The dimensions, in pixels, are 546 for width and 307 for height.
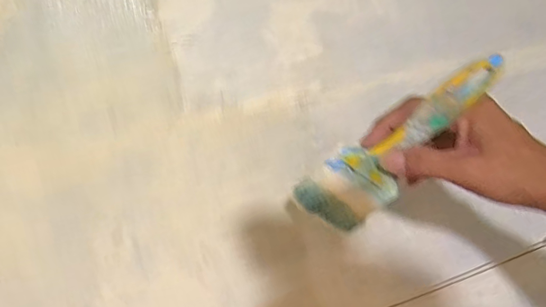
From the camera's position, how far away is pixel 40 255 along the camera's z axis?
0.480m

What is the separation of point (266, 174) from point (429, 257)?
247 mm

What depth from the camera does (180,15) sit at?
46.1cm

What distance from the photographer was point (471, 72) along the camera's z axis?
10.71 inches

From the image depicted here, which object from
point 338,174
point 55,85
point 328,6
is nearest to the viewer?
point 338,174

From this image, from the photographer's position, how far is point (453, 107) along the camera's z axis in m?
0.289

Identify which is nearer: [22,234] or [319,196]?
[319,196]

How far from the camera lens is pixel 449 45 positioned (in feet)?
1.635

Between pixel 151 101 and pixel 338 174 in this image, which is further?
pixel 151 101

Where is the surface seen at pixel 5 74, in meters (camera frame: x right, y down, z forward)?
(-0.278, -0.082, 0.438)

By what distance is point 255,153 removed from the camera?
0.496 m

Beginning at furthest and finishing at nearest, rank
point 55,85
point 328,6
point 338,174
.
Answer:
1. point 328,6
2. point 55,85
3. point 338,174

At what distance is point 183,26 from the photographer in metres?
0.464

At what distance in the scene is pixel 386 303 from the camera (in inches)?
21.76

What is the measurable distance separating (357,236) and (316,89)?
19.6 cm

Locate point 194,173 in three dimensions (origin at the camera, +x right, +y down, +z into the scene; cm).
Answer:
(-9.1, 2.4, 48.7)

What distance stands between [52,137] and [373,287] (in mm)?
427

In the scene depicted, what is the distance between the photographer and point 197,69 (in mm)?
473

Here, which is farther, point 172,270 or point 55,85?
point 172,270

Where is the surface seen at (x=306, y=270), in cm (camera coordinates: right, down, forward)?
(4.2, 14.9, 53.6)

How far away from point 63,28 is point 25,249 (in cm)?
24.9

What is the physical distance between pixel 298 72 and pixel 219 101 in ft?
0.325

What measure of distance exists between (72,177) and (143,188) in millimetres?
78
